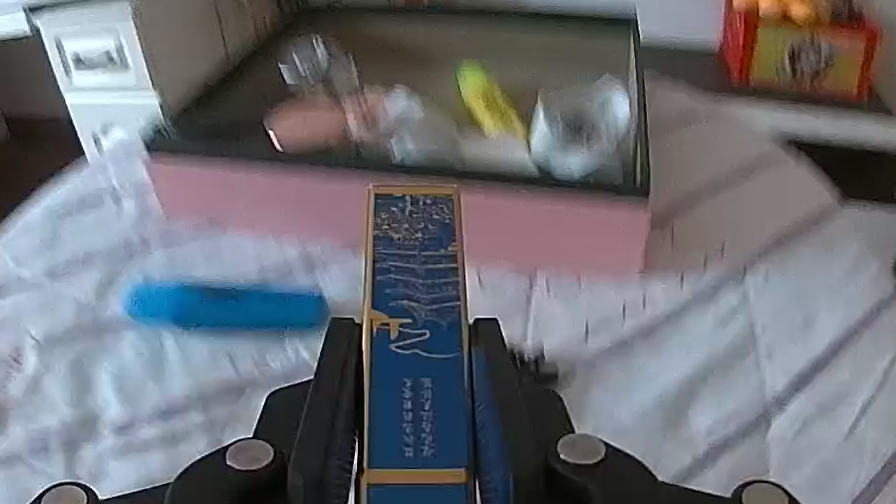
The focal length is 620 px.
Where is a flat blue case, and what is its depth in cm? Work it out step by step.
Position in the image: (419, 370)
Edge pixels: (364, 375), (469, 375)
Size in pixels = 469 − 364 = 105 px
True size ≈ 1.8 cm
Distance = focal length × true size ÷ size in pixels = 620 × 1.8 ÷ 105 = 10.6 cm
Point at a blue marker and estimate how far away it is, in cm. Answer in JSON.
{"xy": [222, 305], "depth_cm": 27.7}
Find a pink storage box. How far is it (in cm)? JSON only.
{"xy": [554, 226], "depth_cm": 27.7}
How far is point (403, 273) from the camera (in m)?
0.116
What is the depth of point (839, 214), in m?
0.298
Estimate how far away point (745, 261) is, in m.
0.279
